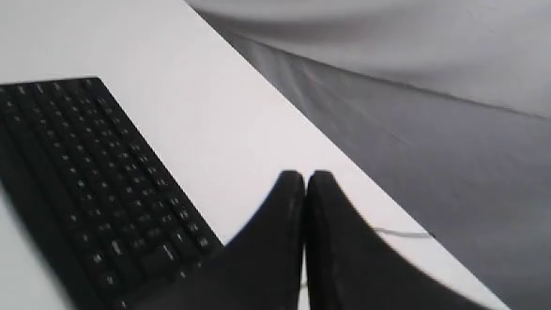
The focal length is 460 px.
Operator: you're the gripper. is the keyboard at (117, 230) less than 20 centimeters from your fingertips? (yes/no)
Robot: No
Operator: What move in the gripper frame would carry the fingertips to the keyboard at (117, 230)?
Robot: 16.5 centimeters left, 19.0 centimeters down, 26.0 centimeters forward
